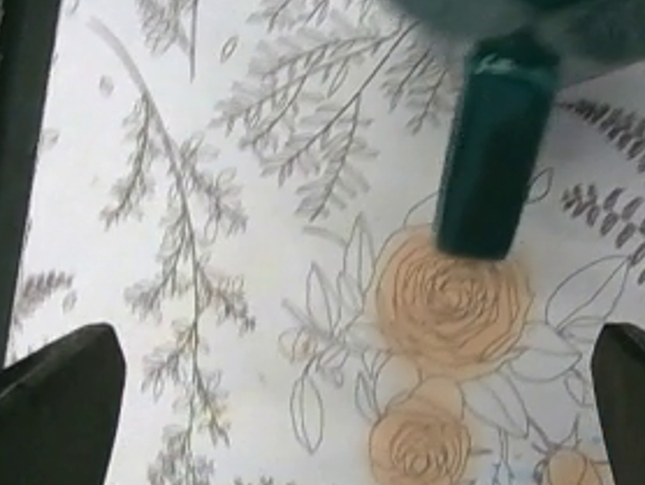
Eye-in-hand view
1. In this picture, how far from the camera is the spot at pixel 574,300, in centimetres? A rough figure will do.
22
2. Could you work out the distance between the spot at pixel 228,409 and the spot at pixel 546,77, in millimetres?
140
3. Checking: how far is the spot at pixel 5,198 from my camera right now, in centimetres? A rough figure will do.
25
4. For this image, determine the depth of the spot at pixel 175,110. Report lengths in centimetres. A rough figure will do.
23
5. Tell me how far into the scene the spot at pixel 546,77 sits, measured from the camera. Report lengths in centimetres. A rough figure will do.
14
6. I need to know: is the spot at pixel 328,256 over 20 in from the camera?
no
